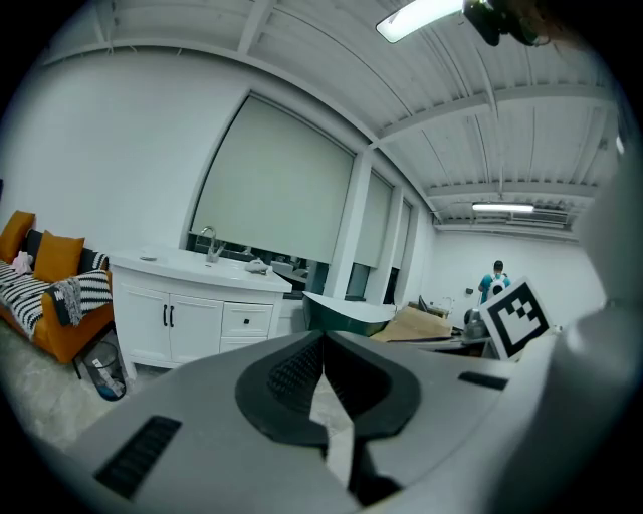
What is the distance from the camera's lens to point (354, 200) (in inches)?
72.57

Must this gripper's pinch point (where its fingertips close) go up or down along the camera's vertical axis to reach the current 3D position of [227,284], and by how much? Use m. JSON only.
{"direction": "down", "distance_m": 0.088}

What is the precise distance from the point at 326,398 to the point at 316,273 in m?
1.53

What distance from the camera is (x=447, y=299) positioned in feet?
10.02

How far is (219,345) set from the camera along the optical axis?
73.0cm

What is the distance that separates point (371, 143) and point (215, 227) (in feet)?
7.30

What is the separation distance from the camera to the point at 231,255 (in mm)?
1380

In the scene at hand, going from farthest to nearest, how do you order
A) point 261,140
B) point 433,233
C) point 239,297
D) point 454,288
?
1. point 433,233
2. point 454,288
3. point 261,140
4. point 239,297

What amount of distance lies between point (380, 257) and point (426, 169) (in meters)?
1.80

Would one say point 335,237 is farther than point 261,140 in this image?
Yes

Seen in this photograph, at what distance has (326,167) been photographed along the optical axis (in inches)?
68.33

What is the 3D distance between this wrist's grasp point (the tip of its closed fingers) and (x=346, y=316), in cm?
105.4

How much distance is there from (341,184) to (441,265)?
349.3 centimetres

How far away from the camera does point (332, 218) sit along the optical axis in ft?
6.12

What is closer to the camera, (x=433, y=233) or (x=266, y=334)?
(x=266, y=334)

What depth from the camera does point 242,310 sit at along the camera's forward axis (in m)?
0.80

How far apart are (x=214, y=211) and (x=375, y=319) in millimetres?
1822

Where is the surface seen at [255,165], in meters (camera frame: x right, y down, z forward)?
(-0.649, -0.914, 1.301)

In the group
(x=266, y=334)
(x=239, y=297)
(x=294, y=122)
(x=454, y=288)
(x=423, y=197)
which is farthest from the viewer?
(x=454, y=288)

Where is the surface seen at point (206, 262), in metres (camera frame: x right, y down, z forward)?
(-0.819, 0.037, 0.934)

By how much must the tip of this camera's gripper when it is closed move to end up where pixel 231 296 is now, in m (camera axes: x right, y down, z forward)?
(-0.503, 0.164, 0.644)

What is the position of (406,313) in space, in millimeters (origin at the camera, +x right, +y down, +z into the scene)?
(865, 577, 1380)

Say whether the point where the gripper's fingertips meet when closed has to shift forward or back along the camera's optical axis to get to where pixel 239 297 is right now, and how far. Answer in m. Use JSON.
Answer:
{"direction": "forward", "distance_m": 0.670}

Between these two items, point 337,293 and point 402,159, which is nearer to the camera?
point 337,293

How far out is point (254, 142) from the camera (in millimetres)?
1252

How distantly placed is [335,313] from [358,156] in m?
2.11

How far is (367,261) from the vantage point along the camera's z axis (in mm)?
2348
